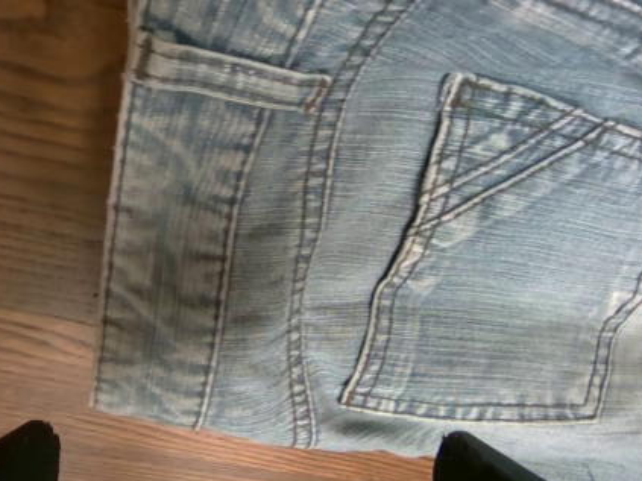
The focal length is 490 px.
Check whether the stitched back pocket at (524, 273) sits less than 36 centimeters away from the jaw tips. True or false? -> true
